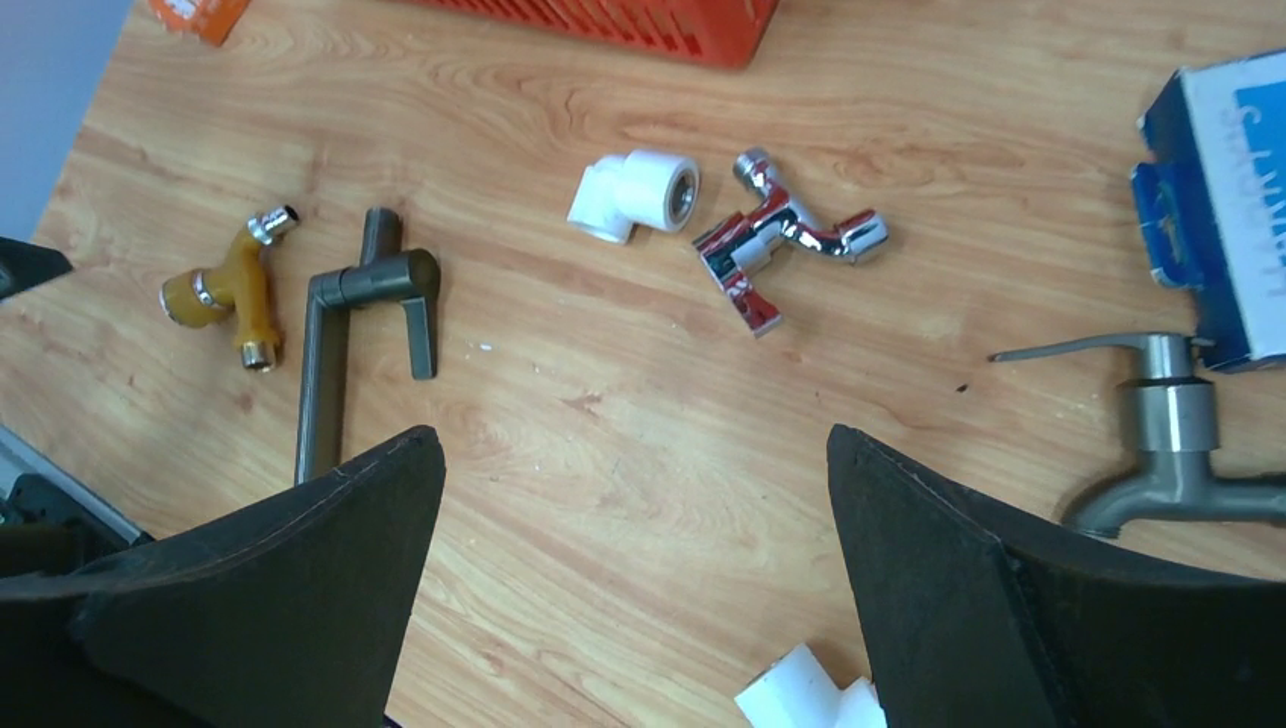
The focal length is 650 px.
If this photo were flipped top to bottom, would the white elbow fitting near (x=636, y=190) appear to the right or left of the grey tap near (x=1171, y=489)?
left
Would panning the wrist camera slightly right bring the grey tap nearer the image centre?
yes
